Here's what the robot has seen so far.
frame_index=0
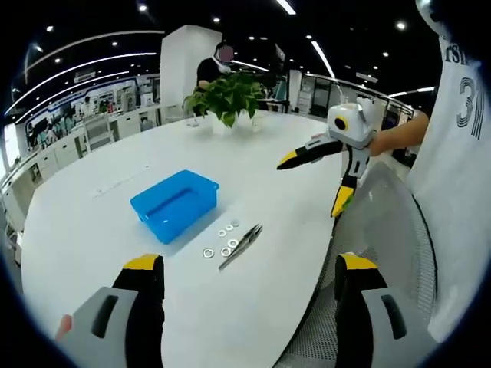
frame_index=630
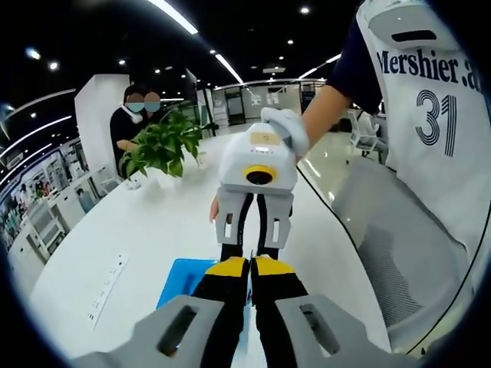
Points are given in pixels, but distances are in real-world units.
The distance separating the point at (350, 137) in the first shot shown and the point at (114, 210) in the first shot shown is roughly 53.2 cm.
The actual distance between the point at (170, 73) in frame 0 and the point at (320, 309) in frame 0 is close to 382.6 cm.
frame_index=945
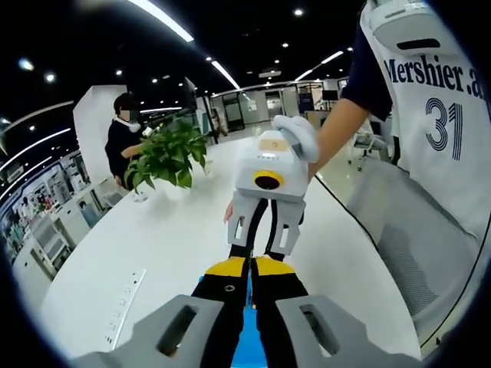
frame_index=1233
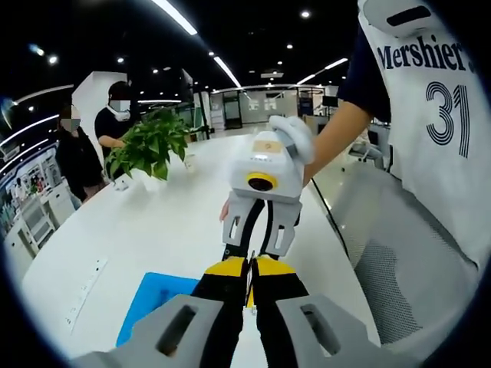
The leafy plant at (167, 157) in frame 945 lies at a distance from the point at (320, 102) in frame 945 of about 605.7 cm.
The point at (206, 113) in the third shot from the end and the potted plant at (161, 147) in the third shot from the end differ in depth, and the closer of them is the potted plant at (161, 147) in the third shot from the end.
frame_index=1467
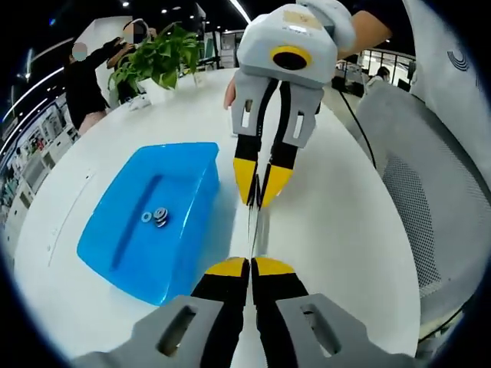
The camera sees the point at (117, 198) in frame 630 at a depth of 69.3 cm.
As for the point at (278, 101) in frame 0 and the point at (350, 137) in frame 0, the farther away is the point at (278, 101) in frame 0.
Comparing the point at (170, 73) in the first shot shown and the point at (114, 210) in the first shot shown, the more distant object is the point at (170, 73) in the first shot shown.
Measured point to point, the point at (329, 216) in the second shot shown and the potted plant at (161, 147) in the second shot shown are 61.8 cm apart.
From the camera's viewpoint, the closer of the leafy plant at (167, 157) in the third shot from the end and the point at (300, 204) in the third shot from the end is the point at (300, 204) in the third shot from the end.
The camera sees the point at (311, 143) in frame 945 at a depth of 14.7 cm.
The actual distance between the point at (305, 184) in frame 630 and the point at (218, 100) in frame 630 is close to 588.1 cm.
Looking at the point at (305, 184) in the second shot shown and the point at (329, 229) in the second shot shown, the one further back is the point at (305, 184) in the second shot shown.
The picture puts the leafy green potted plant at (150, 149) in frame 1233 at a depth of 51.3 cm.
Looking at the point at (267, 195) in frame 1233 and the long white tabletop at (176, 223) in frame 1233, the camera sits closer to the point at (267, 195) in frame 1233.
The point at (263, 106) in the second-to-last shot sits 541.9 cm from the camera.
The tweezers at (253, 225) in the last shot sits 16.3 cm from the camera.
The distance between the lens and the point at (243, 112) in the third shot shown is 552.7 cm.
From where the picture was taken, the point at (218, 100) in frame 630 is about 534.9 cm away.
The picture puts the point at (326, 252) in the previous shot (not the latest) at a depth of 28.3 cm.
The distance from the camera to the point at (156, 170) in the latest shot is 21.1 cm.
